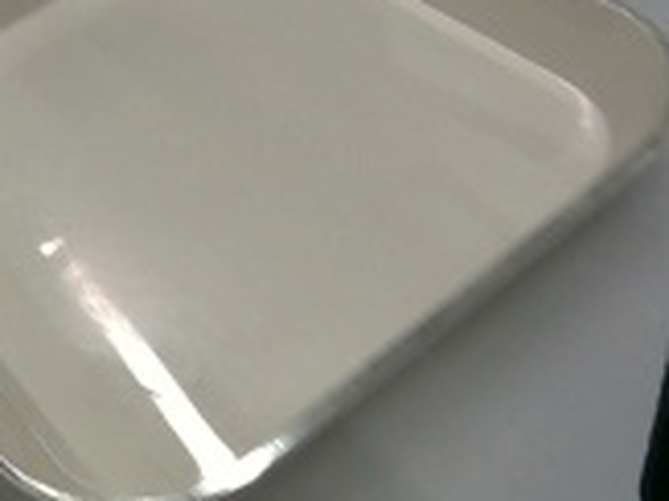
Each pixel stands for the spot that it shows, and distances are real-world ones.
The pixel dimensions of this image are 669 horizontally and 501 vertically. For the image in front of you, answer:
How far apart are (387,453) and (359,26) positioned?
10.9 cm

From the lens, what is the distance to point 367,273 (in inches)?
6.85

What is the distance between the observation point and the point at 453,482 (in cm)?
15.2

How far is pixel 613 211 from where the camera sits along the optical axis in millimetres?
187

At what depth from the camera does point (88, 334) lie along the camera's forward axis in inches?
6.49

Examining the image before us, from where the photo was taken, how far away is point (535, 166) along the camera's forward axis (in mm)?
190

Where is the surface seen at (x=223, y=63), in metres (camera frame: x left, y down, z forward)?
(0.027, -0.044, 0.213)

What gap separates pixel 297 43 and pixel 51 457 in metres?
0.116

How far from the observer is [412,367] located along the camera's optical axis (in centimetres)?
16.5

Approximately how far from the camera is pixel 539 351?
0.168 metres

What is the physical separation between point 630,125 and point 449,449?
7.6 cm

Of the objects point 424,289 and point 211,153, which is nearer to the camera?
point 424,289

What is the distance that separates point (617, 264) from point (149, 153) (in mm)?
95

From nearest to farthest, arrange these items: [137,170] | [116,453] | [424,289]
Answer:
[116,453], [424,289], [137,170]

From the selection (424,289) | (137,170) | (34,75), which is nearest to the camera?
(424,289)

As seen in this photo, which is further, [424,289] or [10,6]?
[10,6]

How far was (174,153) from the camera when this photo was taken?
195 mm

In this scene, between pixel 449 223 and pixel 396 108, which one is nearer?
pixel 449 223

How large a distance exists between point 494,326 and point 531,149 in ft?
0.138

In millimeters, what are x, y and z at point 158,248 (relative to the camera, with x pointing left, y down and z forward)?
(36, 0, 178)

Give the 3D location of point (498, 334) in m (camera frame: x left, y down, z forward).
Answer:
(-0.028, 0.015, 0.169)

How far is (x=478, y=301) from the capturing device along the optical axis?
154mm

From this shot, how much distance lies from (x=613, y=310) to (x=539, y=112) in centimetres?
4.8
